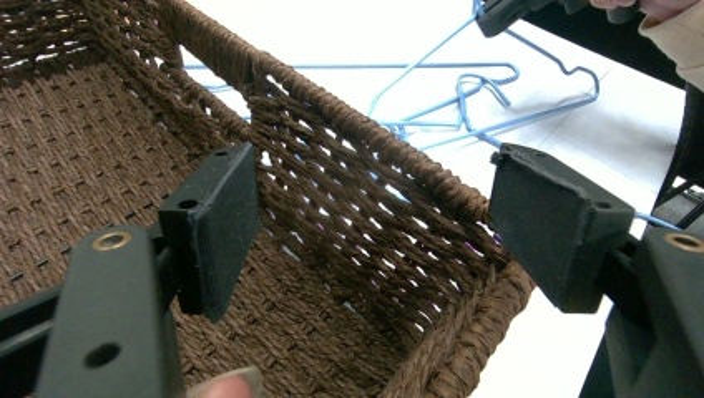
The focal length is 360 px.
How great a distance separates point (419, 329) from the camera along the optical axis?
0.180 meters

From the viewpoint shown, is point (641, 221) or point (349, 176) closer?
point (349, 176)

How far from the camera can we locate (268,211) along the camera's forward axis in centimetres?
23.7

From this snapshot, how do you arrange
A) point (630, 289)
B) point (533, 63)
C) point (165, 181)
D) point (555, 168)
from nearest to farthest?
point (630, 289), point (555, 168), point (165, 181), point (533, 63)

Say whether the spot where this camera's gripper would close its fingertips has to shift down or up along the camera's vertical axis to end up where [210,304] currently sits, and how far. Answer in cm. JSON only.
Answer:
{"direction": "down", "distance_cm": 2.9}

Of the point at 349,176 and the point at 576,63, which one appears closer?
the point at 349,176

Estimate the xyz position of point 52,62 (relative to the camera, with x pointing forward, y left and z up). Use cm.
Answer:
(30.0, 25.1, 11.5)

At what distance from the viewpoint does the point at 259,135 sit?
0.641ft

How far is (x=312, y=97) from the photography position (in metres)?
0.156

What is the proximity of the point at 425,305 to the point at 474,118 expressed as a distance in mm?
255

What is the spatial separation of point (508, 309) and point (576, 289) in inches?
0.83

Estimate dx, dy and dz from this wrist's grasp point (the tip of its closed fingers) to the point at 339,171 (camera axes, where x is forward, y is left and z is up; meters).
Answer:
(0.057, 0.010, 0.008)

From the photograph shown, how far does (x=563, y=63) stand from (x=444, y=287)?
0.461 metres

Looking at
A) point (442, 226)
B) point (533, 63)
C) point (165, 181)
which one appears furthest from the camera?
point (533, 63)

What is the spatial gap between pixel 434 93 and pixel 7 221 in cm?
35.8

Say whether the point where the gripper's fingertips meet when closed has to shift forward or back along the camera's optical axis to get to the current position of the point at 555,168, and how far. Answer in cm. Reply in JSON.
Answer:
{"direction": "back", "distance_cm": 1.8}

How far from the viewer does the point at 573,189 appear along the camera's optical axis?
3.06 inches

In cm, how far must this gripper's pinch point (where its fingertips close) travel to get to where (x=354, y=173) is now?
5.2

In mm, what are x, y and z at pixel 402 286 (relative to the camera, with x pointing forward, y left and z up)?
(169, -24, -41)

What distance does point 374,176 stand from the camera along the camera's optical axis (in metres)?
0.151

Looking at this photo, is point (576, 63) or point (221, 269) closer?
point (221, 269)

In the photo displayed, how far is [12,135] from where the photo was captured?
25.1 cm

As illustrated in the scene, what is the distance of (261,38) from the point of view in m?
0.394

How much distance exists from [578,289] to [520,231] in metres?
0.021

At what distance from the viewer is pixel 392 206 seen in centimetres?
15.0

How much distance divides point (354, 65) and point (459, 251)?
305mm

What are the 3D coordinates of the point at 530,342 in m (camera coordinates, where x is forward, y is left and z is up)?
(0.218, -0.109, -0.087)
